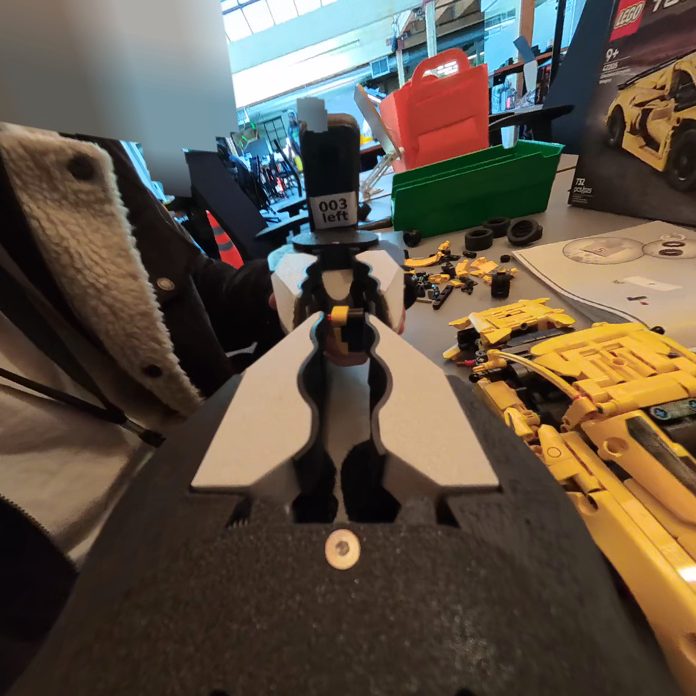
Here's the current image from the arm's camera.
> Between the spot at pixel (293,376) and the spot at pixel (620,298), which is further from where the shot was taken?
the spot at pixel (620,298)
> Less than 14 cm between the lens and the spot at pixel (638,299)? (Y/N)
N
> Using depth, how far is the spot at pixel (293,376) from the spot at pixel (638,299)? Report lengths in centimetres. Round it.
~35 cm
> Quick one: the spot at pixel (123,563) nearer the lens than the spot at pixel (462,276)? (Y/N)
Y
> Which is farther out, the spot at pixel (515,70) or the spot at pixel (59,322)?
the spot at pixel (515,70)
